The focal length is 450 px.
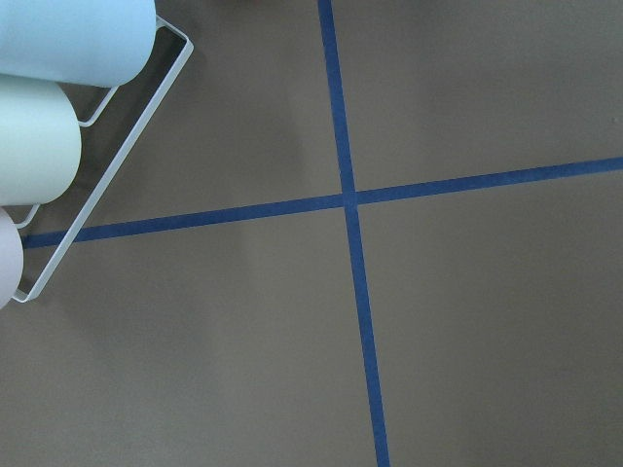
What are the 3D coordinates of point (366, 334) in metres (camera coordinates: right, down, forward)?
(0.042, 0.075, 0.346)

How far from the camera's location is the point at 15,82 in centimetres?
22.1

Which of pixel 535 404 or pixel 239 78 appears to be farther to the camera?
pixel 535 404

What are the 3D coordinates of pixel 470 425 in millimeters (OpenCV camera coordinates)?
(124, 148, 353)

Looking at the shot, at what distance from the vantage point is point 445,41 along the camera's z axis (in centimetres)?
33.1

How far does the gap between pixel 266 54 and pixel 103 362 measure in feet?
0.854

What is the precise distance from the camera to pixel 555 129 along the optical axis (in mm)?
337

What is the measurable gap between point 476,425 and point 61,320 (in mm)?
328

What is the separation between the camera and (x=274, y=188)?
33.6cm

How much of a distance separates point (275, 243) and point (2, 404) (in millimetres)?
244

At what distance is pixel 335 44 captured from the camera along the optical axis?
1.081 ft

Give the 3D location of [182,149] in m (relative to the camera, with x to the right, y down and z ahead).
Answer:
(-0.095, -0.064, 0.333)

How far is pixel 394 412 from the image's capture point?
13.83 inches

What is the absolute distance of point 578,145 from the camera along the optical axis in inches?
13.32

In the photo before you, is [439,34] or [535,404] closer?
[439,34]

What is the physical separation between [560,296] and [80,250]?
0.365 m

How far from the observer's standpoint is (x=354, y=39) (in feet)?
1.081

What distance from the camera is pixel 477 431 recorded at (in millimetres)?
354

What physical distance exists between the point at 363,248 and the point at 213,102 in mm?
154

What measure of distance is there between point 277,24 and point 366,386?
278 mm
